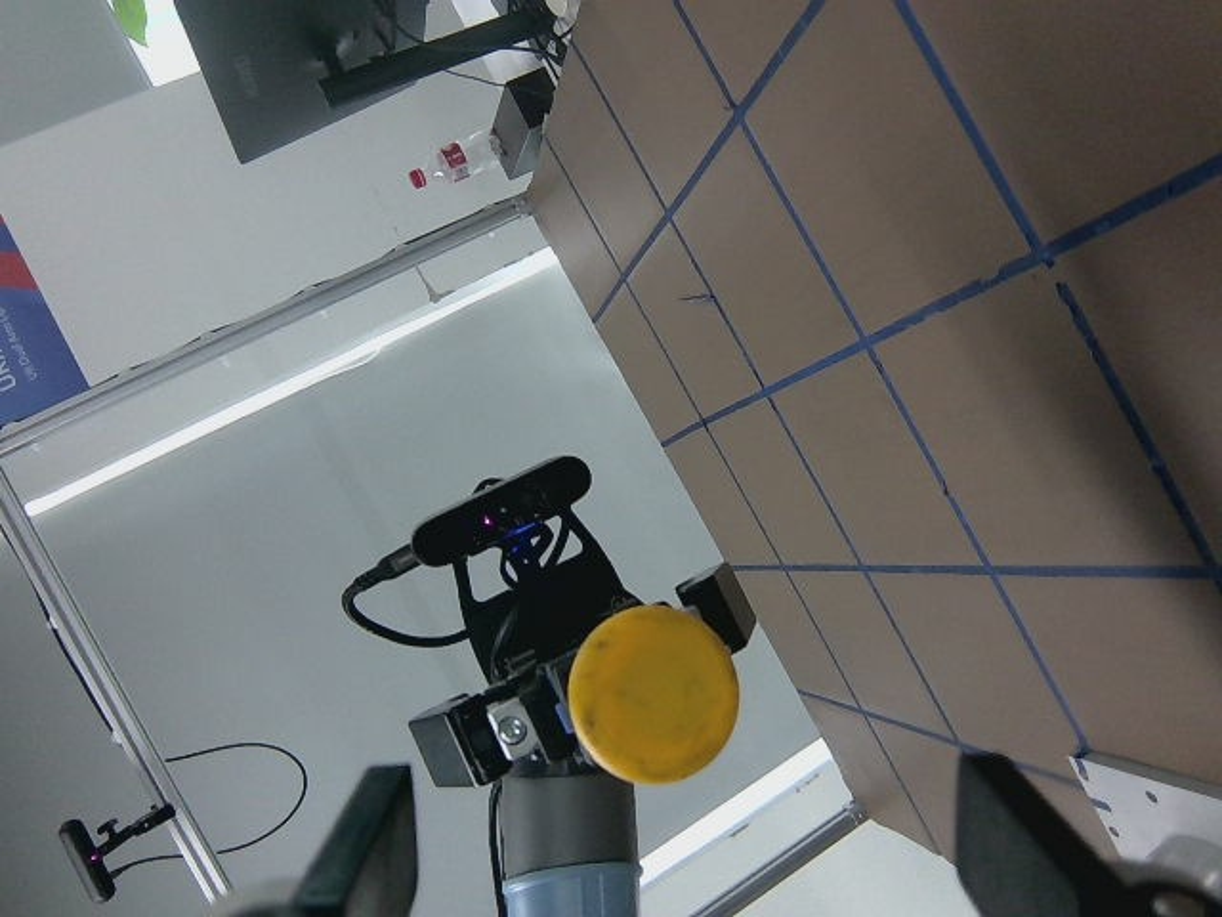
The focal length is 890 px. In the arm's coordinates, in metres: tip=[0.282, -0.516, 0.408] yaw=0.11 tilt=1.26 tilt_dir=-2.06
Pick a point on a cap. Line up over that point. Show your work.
Cap: at (655, 694)
Spot straight below the gripper: right of the picture
Error right in the picture ≈ -0.022 m
Error up in the picture ≈ -0.029 m
Picture right, in the arm's axes = (cos(yaw), sin(yaw)) = (cos(0.11), sin(0.11)) = (0.994, 0.110)
Picture up, in the arm's axes = (-sin(yaw), cos(yaw)) = (-0.110, 0.994)
Move = error right · picture right + error up · picture up = -0.022 · (0.994, 0.110) + (-0.029) · (-0.110, 0.994) = (-0.019, -0.031) m
Goal = tip + move = (0.282, -0.516) + (-0.019, -0.031) = (0.263, -0.547) m
Distance to move = √((-0.019)² + (-0.031)²) = 0.036 m
Lined up already (within 0.02 m)? 0.036 ≥ 0.02, so no
